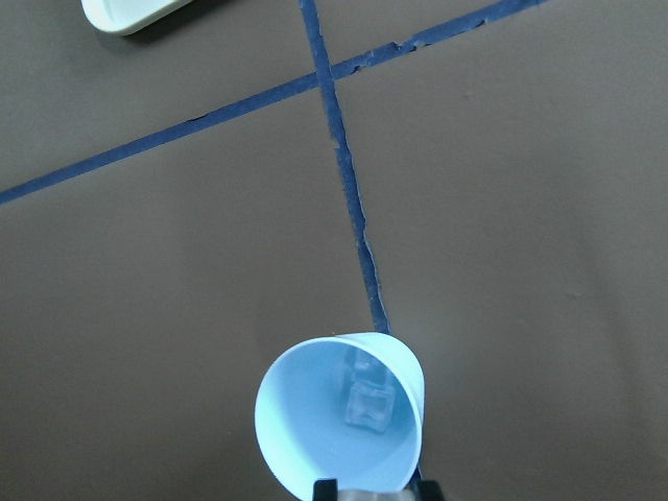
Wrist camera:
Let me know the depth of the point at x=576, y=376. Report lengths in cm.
~26 centimeters

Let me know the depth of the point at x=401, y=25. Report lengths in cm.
~29 centimeters

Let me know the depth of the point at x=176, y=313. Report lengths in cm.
~34 centimeters

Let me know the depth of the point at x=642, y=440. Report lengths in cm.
~25 centimeters

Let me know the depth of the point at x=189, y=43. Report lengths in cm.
~34 centimeters

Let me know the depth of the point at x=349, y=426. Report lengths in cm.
~27 centimeters

